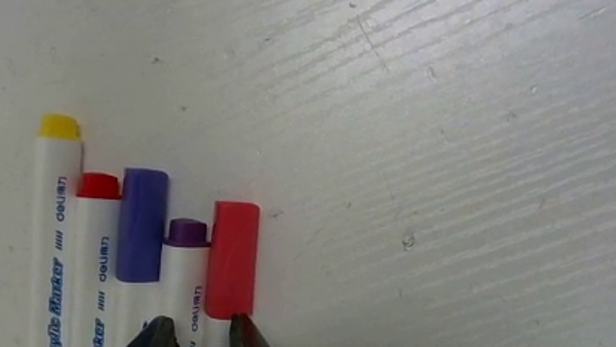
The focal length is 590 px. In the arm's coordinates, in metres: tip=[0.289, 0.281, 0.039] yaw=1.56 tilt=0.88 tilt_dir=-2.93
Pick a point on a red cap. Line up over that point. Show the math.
Red cap: at (232, 255)
Going straight down, the gripper lands at: (211, 324)
Gap right in the picture ≈ 0.007 m
Gap up in the picture ≈ 0.018 m
Picture right, in the arm's axes = (cos(yaw), sin(yaw)) = (cos(1.56), sin(1.56)) = (0.011, 1.000)
Picture up, in the arm's axes = (-sin(yaw), cos(yaw)) = (-1.000, 0.011)
Move = gap right * picture right + gap up * picture up = 0.007 * (0.011, 1.000) + 0.018 * (-1.000, 0.011) = (-0.018, 0.007) m
New position = tip + move = (0.289, 0.281) + (-0.018, 0.007) = (0.271, 0.288) m
Distance to move = sqrt((-0.018)^2 + 0.007^2) = 0.019 m
Lined up before the move (within 0.02 m)? 0.019 < 0.02, so yes
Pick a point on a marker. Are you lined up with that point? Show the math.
Marker: at (97, 195)
Going straight down, the gripper lands at: (211, 324)
Gap right in the picture ≈ -0.030 m
Gap up in the picture ≈ 0.035 m
Picture right, in the arm's axes = (cos(yaw), sin(yaw)) = (cos(1.56), sin(1.56)) = (0.011, 1.000)
Picture up, in the arm's axes = (-sin(yaw), cos(yaw)) = (-1.000, 0.011)
Move = gap right * picture right + gap up * picture up = -0.030 * (0.011, 1.000) + 0.035 * (-1.000, 0.011) = (-0.035, -0.030) m
New position = tip + move = (0.289, 0.281) + (-0.035, -0.030) = (0.254, 0.251) m
Distance to move = sqrt((-0.035)^2 + (-0.030)^2) = 0.046 m
Lined up (within 0.02 m)? 0.046 >= 0.02, so no
